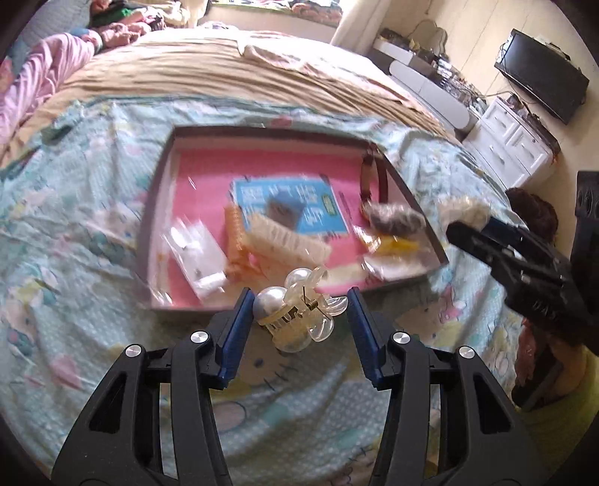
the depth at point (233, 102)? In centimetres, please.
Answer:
Around 37.3 cm
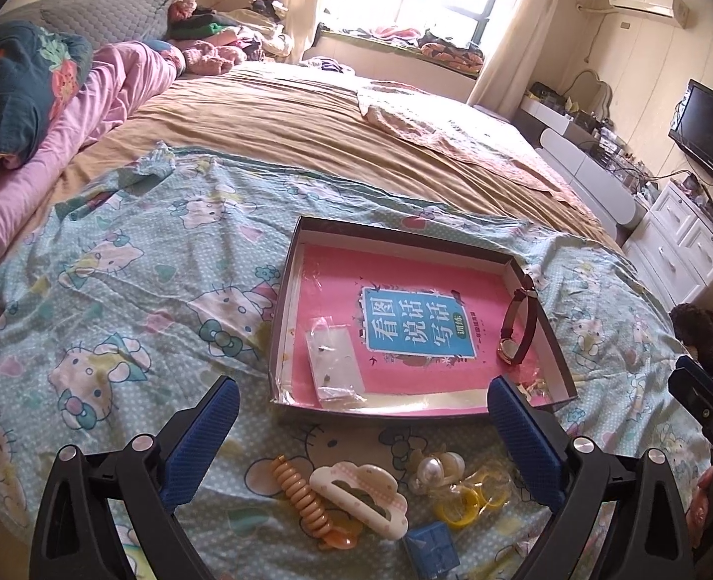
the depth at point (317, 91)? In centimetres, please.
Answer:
Around 94.2 cm
